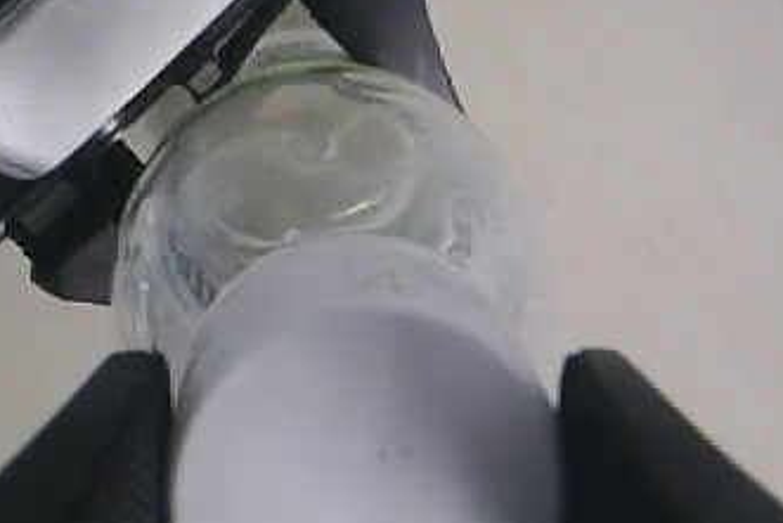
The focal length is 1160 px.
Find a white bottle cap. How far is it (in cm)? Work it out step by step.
Position in the image: (370, 479)
Edges: (173, 459), (557, 459)
Apparent span = 557 - 173 = 384 px
True span ~ 3.4 cm
Distance = focal length * true span / apparent span = 1160 * 3.4 / 384 = 10.3 cm
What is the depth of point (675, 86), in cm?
33.2
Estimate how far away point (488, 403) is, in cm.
10.5
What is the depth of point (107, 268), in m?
0.24
